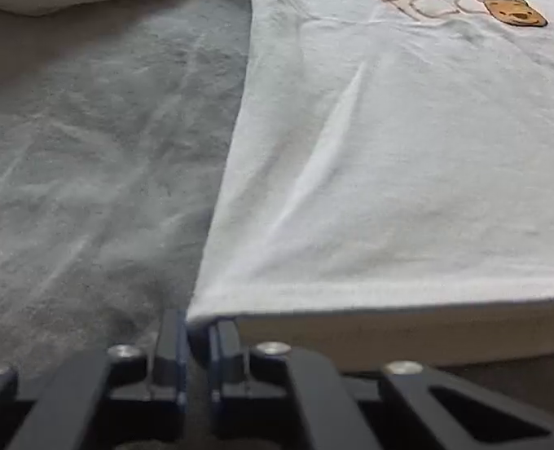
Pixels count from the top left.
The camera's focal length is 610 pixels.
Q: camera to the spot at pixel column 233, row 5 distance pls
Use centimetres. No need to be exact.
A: about 37 centimetres
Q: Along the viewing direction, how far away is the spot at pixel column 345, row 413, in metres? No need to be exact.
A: about 0.09 metres
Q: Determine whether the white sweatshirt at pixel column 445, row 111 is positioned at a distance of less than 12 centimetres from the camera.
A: nope
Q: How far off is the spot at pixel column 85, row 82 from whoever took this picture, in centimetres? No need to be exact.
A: about 28 centimetres
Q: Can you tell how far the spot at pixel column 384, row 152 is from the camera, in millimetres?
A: about 238 millimetres
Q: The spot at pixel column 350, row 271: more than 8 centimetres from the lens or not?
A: yep
